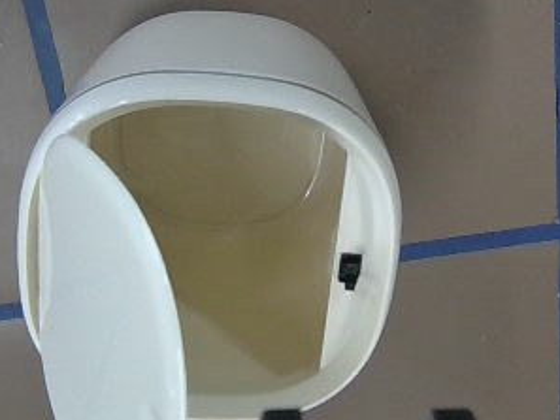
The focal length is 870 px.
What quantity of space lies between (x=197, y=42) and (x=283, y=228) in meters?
0.14

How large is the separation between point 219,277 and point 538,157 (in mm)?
170

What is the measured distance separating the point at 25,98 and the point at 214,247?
0.12 meters

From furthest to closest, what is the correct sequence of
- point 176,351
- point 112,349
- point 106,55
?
1. point 106,55
2. point 112,349
3. point 176,351

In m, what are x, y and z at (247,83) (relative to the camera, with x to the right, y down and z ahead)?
(-0.010, -0.041, 0.278)

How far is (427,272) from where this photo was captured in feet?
1.51

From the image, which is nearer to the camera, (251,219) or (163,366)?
(163,366)

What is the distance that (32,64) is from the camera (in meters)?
0.41

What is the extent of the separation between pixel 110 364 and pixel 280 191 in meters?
0.19

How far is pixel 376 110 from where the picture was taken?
42.1cm

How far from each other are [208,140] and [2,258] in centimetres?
12.5

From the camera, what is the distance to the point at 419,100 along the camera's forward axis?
1.375ft

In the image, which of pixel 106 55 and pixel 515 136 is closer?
pixel 106 55

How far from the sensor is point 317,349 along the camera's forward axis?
1.147 feet

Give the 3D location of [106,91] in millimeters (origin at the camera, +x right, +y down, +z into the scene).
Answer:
(-55, -38, 278)

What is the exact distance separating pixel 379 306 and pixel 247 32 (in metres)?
0.12

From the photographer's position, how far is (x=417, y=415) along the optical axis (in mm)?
503

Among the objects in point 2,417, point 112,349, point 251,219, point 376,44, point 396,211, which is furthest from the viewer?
point 2,417

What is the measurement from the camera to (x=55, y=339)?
301 mm

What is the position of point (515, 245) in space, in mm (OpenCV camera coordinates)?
(124, 19, 456)

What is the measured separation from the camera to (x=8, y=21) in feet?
1.30

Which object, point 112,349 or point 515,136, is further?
point 515,136

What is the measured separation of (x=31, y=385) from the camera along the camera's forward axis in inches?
19.12
